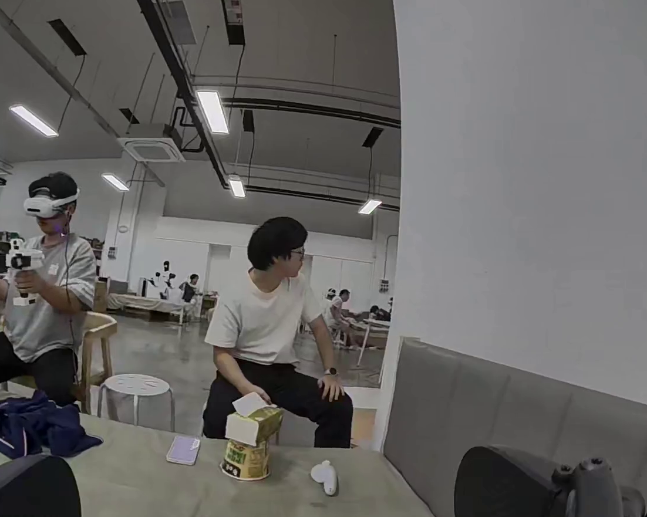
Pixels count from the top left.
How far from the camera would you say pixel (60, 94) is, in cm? I'd estimate 570.8 cm.
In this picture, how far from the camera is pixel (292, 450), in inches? That's 35.6 in.
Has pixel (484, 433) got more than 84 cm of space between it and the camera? No.
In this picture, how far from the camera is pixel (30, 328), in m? Its depth is about 0.996 m.
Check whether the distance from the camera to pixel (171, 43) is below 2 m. No.
